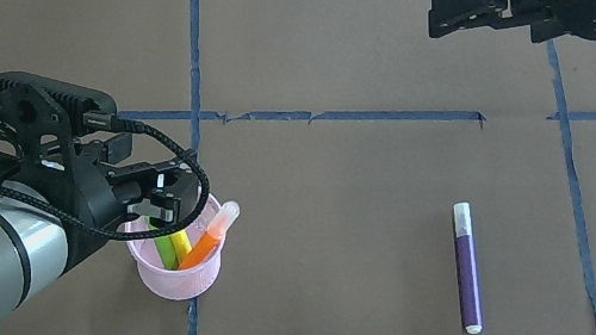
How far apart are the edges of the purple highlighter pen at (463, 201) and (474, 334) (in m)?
0.136
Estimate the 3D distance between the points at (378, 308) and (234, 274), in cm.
14.6
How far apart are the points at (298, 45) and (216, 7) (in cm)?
10.4
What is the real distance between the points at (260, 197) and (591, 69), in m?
0.404
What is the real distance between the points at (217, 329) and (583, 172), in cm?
42.2
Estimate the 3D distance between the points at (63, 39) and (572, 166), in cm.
56.8
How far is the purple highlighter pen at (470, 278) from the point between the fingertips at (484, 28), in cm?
27.6
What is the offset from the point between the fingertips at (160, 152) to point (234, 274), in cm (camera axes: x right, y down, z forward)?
6.5, 11.2, 13.5
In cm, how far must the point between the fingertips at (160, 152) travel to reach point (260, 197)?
19.4
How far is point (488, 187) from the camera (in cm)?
87.1
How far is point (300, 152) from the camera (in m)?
0.888
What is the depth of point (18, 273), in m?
0.488
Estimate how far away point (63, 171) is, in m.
0.523
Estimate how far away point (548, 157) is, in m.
0.890
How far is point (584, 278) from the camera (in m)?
0.836
